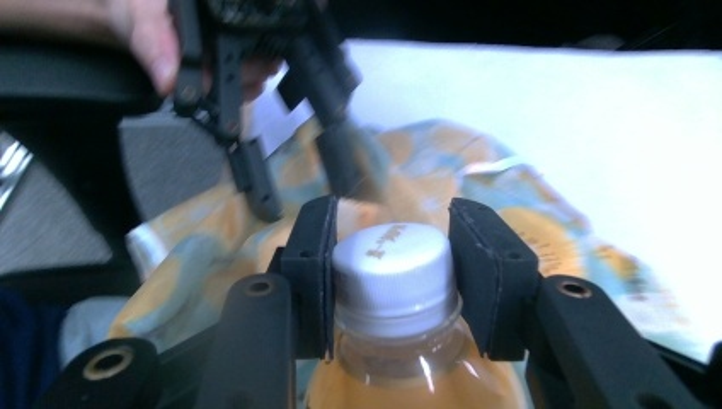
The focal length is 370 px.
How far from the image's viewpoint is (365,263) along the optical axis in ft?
0.271

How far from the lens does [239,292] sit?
0.066m

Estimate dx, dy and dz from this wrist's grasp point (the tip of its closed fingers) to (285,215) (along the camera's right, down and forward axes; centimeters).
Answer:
(-5.0, 0.0, 9.0)

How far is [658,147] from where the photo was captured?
323 millimetres

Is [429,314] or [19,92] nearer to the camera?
[429,314]

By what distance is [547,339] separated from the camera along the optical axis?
0.067m

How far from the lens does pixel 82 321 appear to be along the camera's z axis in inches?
13.10

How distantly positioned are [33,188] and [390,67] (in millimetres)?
1280

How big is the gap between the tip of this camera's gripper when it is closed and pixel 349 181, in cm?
8.2

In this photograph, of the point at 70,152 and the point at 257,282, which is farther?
the point at 70,152

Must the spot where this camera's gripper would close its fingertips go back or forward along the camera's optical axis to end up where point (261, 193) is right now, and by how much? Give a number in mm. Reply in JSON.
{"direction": "forward", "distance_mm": 58}

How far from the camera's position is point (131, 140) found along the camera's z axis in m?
1.280

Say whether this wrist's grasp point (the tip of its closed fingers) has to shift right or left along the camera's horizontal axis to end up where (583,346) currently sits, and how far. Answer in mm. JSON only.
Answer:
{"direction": "right", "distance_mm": 24}

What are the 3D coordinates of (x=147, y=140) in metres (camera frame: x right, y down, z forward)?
(-0.739, -0.219, 1.277)

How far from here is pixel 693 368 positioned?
6.1 centimetres

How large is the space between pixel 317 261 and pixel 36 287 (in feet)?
1.631

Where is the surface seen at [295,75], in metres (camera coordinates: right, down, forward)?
(-0.036, -0.072, 0.207)

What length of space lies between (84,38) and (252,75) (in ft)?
0.537

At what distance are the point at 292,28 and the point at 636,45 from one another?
1.505m

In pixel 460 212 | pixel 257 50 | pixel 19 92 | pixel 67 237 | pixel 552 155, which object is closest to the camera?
pixel 460 212

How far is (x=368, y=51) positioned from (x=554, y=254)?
0.997ft

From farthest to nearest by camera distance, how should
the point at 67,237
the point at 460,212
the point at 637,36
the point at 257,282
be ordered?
the point at 637,36 > the point at 67,237 > the point at 460,212 > the point at 257,282

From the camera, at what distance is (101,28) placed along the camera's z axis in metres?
0.267

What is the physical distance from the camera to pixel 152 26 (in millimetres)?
181

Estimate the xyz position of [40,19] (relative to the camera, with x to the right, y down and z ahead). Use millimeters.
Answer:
(-227, -131, 262)

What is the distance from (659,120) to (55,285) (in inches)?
25.67

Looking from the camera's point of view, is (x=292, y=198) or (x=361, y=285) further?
(x=292, y=198)
